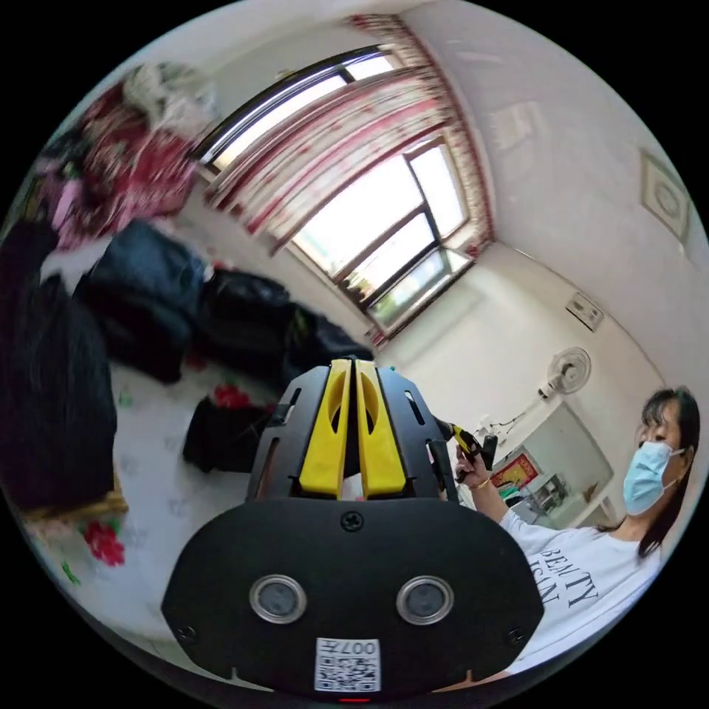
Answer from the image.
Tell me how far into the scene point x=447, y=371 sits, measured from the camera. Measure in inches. 98.1 in.
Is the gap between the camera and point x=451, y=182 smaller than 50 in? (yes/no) no
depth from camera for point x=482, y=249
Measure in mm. The camera is 2627 mm from point x=482, y=249.
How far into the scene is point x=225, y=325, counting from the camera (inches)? Around 24.7 in.
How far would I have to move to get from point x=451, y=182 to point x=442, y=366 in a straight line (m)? That's roughly 2.600 m.
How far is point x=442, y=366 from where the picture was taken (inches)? Somewhere near 100.1 in.
